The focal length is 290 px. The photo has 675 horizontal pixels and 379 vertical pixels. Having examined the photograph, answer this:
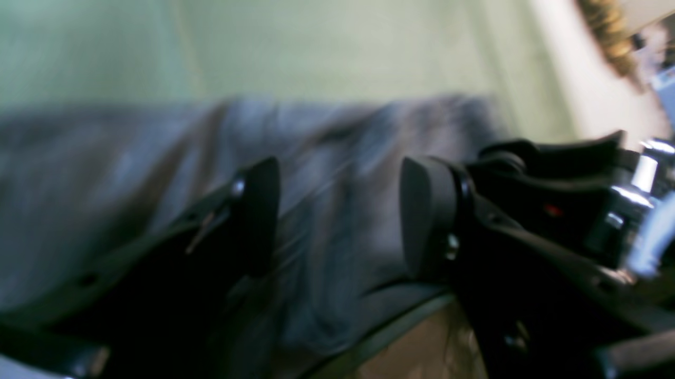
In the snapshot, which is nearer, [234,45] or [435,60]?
[234,45]

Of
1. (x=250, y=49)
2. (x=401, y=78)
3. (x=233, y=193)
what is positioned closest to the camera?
(x=233, y=193)

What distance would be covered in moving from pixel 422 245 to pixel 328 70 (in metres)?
0.20

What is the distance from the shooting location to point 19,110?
13.4 centimetres

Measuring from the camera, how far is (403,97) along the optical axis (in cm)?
27.3

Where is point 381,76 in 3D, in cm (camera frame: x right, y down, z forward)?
(3.5, -10.9, 26.8)

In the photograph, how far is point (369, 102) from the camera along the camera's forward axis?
24.8 centimetres

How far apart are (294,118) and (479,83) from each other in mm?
254

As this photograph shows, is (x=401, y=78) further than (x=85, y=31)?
Yes

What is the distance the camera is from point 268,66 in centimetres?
21.2

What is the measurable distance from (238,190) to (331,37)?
216 millimetres

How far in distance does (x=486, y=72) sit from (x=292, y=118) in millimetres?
283

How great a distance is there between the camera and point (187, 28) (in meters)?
0.19

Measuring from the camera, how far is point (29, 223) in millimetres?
129

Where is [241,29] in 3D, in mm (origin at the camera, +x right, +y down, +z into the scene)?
(-74, -119, 208)

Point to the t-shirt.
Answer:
(132, 158)

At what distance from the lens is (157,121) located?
0.16 m

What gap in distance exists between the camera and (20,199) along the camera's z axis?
130 mm
